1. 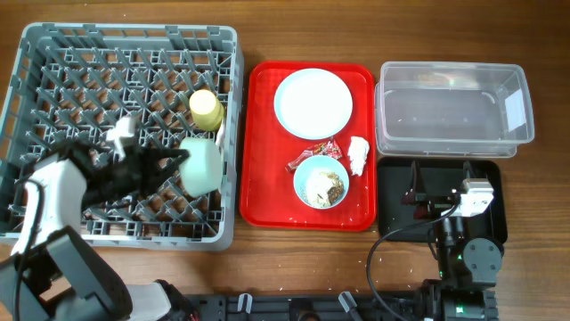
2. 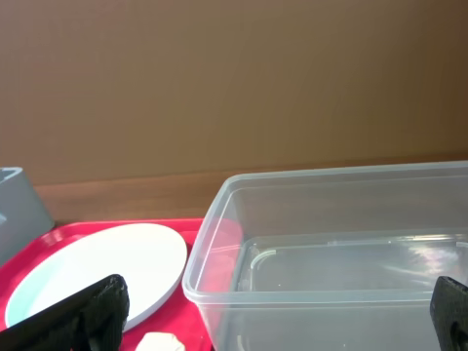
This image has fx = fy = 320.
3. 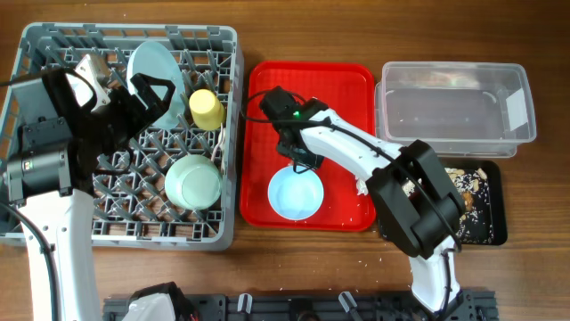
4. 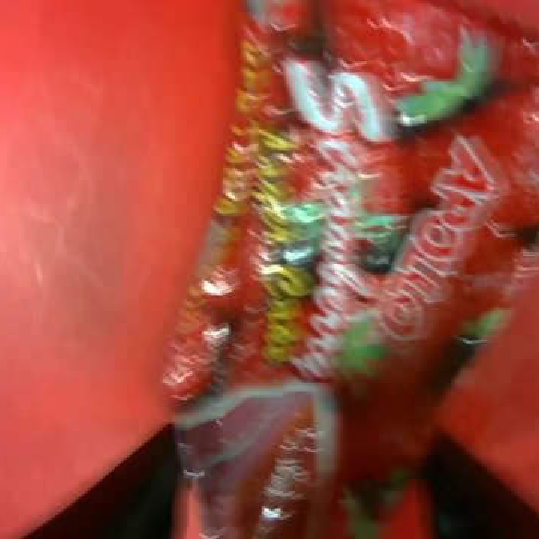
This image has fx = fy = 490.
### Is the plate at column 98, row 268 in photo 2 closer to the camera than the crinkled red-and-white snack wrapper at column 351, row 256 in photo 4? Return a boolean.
false

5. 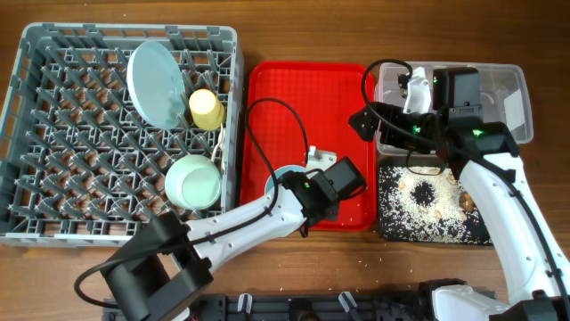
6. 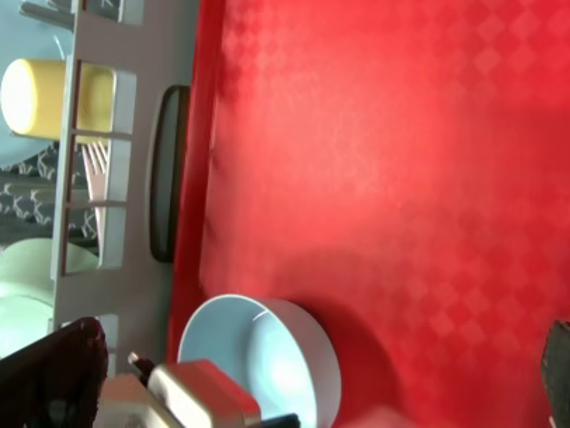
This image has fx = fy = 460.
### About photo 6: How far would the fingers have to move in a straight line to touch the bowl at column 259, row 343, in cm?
25.1 centimeters

